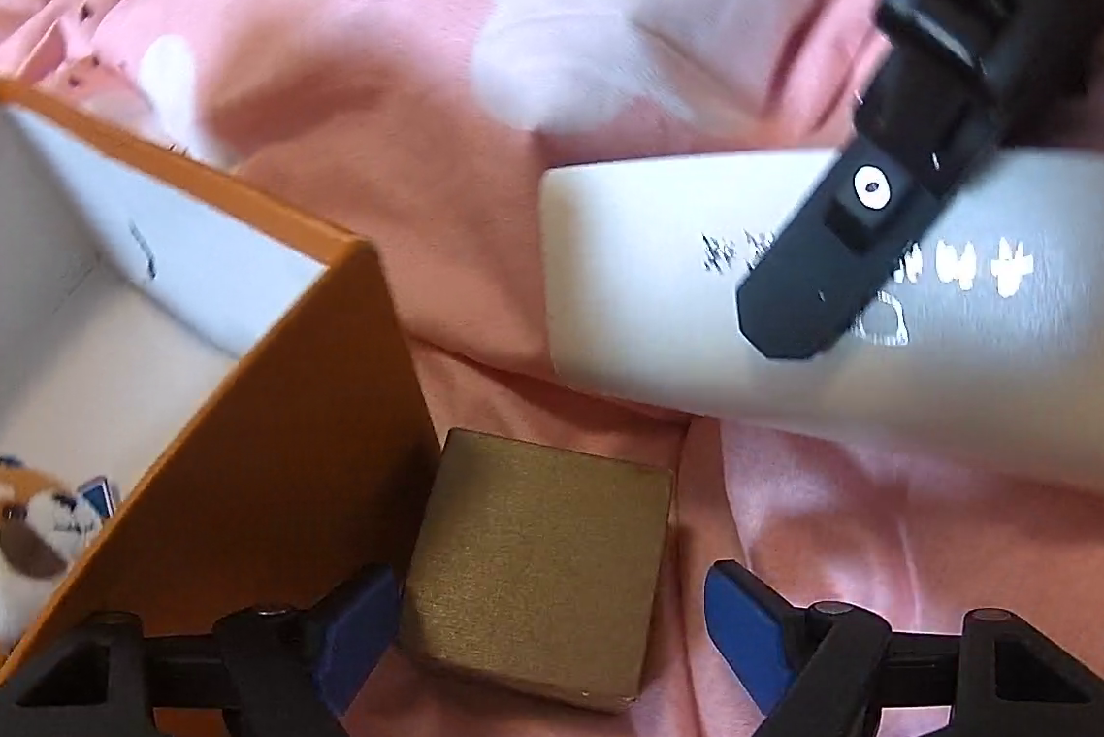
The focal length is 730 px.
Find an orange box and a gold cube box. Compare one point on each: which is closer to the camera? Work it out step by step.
Orange box: at (278, 462), depth: about 13.4 cm
Gold cube box: at (538, 565), depth: about 15.9 cm
Comparison: 13.4 < 15.9
Closer: orange box
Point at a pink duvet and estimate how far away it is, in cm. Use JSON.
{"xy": [888, 588], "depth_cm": 15.0}
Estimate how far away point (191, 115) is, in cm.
28.8
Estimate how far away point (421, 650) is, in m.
0.153
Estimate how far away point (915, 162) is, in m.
0.094
